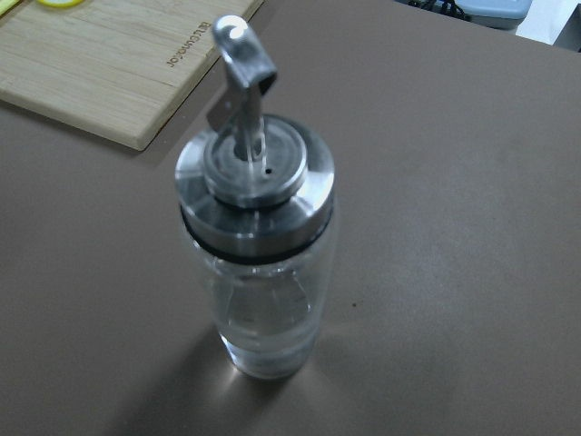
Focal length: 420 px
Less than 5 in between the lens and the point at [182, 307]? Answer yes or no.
no
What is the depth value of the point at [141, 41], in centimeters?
approx. 39.7 cm
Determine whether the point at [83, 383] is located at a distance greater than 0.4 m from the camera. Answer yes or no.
no
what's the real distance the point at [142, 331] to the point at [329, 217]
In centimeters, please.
approx. 18.5 cm
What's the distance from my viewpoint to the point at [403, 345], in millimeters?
approx. 268 mm
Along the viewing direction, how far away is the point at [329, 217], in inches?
approx. 5.6 in
